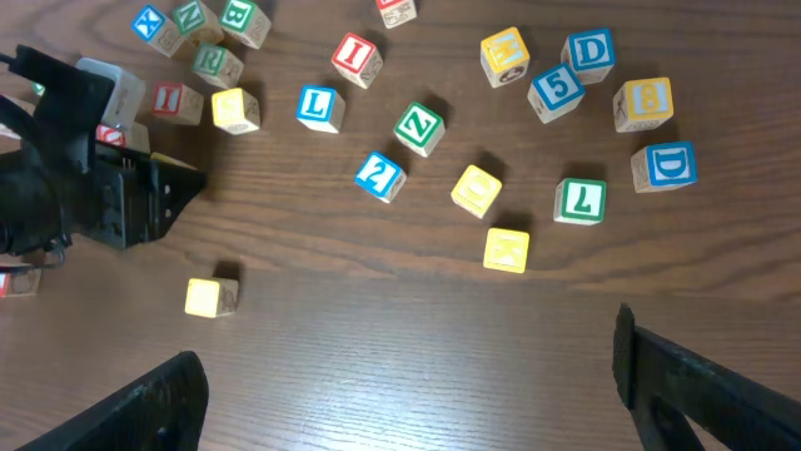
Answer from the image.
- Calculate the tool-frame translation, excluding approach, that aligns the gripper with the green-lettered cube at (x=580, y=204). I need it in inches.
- right 5.3 in and down 1.6 in
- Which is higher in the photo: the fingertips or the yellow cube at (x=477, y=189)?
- the yellow cube at (x=477, y=189)
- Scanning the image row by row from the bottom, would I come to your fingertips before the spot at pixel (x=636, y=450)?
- no
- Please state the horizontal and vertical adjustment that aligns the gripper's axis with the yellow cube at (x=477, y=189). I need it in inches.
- right 2.4 in and down 1.4 in
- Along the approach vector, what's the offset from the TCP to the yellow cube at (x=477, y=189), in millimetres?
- 225 mm
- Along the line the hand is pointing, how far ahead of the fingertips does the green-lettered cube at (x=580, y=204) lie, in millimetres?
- 207 mm
